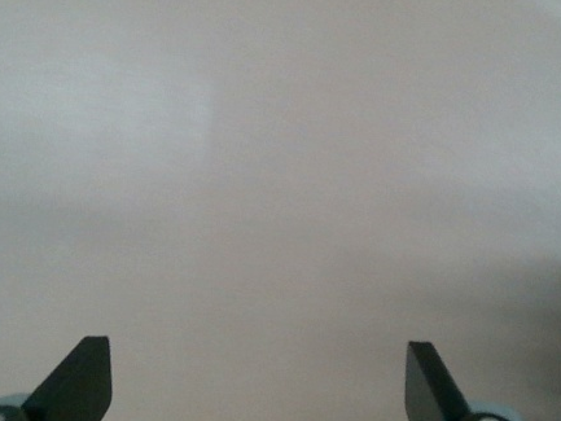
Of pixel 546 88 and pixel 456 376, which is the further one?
pixel 456 376

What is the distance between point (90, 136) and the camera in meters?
0.518

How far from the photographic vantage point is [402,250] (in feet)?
1.653

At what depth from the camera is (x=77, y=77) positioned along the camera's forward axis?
51.3 cm

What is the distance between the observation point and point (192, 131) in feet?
1.670

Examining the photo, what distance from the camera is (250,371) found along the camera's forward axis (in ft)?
1.730

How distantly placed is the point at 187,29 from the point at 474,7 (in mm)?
287

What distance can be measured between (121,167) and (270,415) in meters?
0.298

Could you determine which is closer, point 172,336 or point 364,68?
point 364,68

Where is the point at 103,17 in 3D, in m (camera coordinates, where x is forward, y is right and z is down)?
(0.505, -0.182, -0.198)

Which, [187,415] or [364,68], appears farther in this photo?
[187,415]

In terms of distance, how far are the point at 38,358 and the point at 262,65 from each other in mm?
388

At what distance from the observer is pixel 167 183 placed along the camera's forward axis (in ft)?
1.693

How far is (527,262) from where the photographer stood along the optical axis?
49.5cm

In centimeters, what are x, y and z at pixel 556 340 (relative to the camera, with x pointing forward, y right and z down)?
(49.8, 27.4, 12.8)

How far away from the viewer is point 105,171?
0.520 m

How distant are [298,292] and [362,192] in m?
0.120

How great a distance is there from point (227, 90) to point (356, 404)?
1.135 feet

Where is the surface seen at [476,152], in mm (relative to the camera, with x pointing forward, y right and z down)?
(489, 193, -58)

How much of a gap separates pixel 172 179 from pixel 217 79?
0.364ft

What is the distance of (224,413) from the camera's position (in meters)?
0.534
